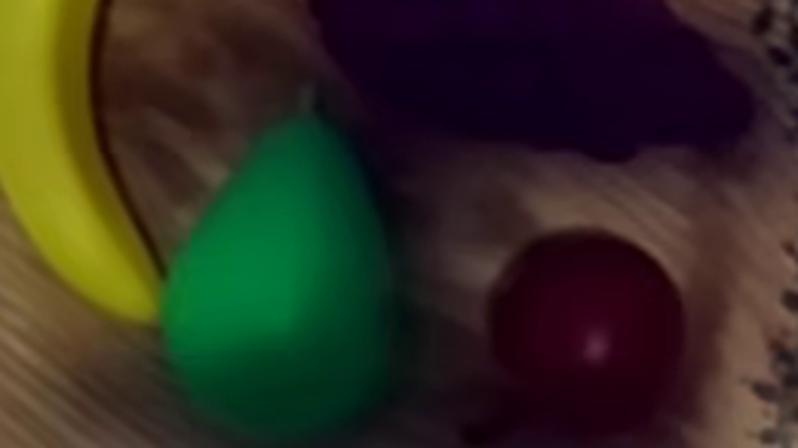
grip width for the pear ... 2.2 in.
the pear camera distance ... 10.9 in.
